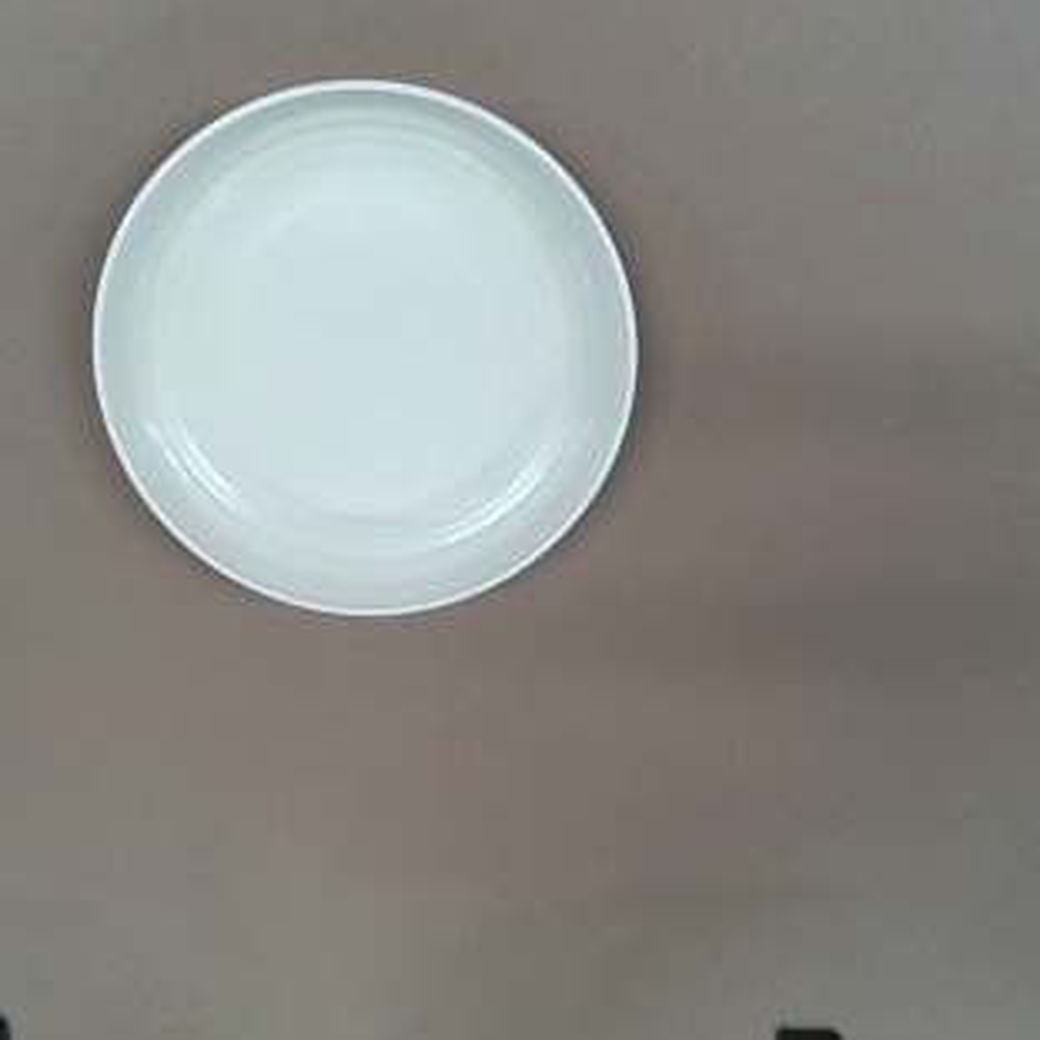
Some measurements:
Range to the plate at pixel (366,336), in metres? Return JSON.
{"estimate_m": 0.489}
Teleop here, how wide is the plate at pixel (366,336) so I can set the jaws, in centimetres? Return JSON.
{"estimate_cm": 19.6}
